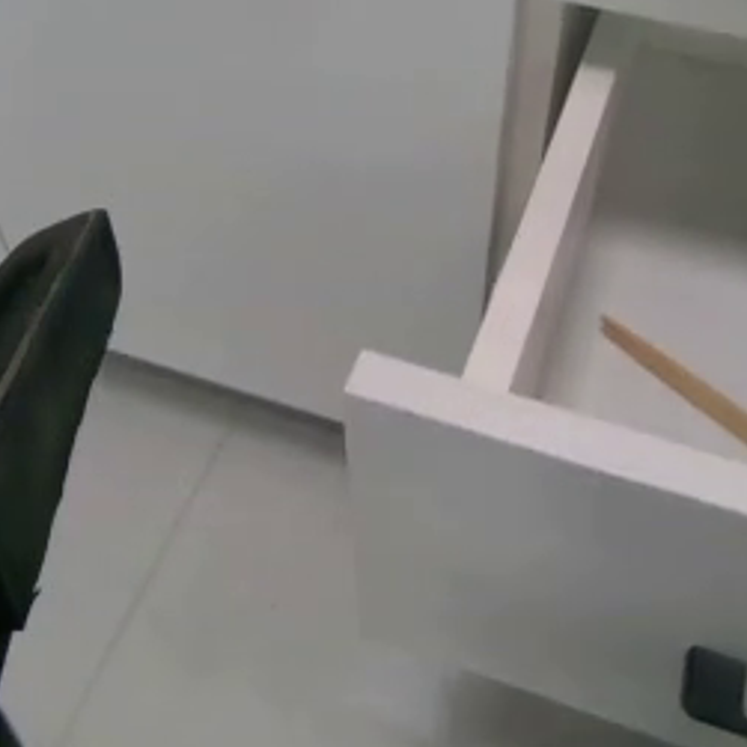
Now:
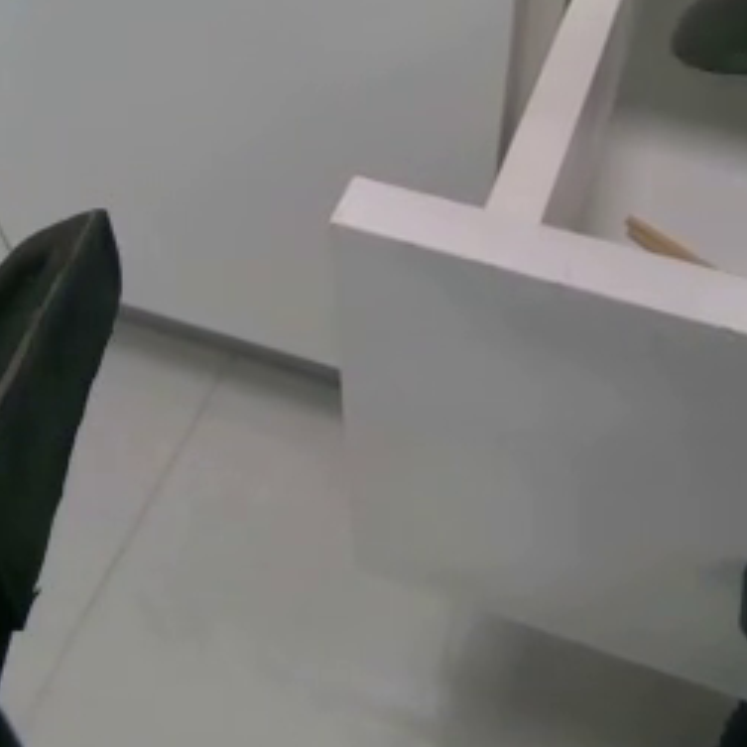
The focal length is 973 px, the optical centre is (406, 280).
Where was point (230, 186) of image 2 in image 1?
[245, 265]
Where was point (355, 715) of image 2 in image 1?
[359, 742]
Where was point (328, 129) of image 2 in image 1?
[335, 223]
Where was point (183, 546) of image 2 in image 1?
[199, 584]
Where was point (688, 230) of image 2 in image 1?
[657, 324]
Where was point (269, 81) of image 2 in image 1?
[282, 182]
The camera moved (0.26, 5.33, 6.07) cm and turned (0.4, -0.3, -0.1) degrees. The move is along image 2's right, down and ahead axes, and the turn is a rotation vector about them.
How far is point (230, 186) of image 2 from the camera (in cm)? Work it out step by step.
Same point in image 1: (245, 265)
Lens distortion: small
Corrected for the turn = (245, 265) rotated by (-0.4, 0.3, 0.1) degrees = (250, 272)
Parallax in y = 272 - 186 = 86 px
Pixels from centre = 272 - 280 = -8 px
Depth = (focal length * move down - pixels from centre * move ahead) / parallax = (973 * 5.33 - (-8) * 6.07) / 86 = (5186.09 - (-48.56)) / 86 = 5234.65 / 86 = 60.9 cm
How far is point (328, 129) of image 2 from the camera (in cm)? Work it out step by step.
Same point in image 1: (335, 223)
Lens distortion: small
Corrected for the turn = (335, 223) rotated by (-0.4, 0.3, 0.1) degrees = (340, 230)
Parallax in y = 230 - 129 = 101 px
Pixels from centre = 230 - 280 = -50 px
Depth = (focal length * move down - pixels from centre * move ahead) / parallax = (973 * 5.33 - (-50) * 6.07) / 101 = (5186.09 - (-303.5)) / 101 = 5489.59 / 101 = 54.4 cm
